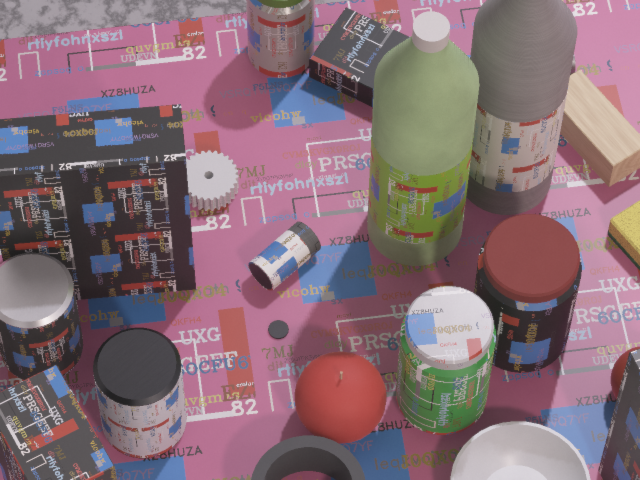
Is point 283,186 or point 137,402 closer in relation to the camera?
point 137,402

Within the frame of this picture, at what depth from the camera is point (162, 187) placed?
1.933 metres

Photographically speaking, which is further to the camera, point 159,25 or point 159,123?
point 159,25

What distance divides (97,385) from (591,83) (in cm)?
56.9

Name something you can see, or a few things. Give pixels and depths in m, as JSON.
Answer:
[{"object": "jar", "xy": [529, 289], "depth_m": 1.931}, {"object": "box", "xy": [100, 198], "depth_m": 1.937}]

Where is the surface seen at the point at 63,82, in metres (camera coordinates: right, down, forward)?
(-0.245, -0.151, 2.203)

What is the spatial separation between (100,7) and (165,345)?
1262 millimetres

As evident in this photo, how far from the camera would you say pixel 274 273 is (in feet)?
6.776

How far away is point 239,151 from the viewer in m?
2.165

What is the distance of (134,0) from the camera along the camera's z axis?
123.06 inches

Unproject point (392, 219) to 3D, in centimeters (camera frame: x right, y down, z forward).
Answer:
(6.4, -1.8, 204.6)

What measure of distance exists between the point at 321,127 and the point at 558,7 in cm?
33.7

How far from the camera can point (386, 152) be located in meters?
1.964

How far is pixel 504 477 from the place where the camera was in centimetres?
199.2

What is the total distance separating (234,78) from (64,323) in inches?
14.00

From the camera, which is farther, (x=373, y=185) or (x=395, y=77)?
(x=373, y=185)

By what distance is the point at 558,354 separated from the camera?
2.043m

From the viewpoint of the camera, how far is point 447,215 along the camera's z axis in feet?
6.697
